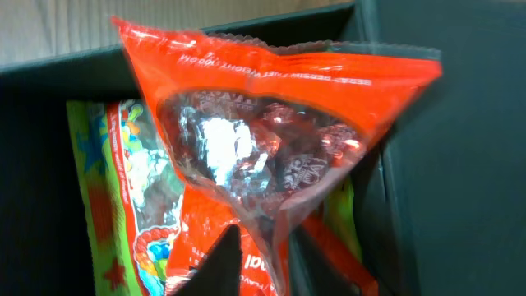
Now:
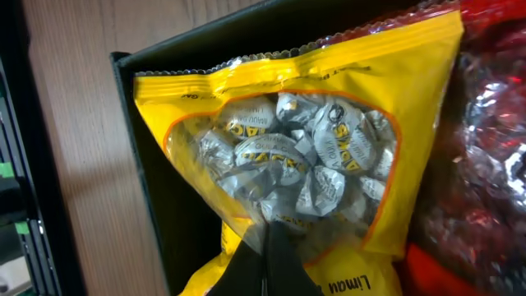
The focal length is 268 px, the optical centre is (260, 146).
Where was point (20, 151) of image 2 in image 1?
out of view
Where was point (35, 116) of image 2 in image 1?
out of view
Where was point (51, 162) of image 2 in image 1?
out of view
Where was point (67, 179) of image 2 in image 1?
out of view
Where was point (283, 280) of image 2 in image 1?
on the gripper
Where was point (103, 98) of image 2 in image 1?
out of view
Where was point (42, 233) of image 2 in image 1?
out of view
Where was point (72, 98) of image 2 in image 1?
out of view
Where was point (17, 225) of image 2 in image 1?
out of view
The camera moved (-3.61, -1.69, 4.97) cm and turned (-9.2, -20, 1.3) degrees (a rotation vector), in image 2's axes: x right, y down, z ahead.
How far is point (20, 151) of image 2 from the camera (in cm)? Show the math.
Same point in image 1: out of view, so can't triangulate
Estimated depth ≈ 26.1 cm
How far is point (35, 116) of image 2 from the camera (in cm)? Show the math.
Same point in image 1: out of view, so can't triangulate
Estimated depth ≈ 26.8 cm
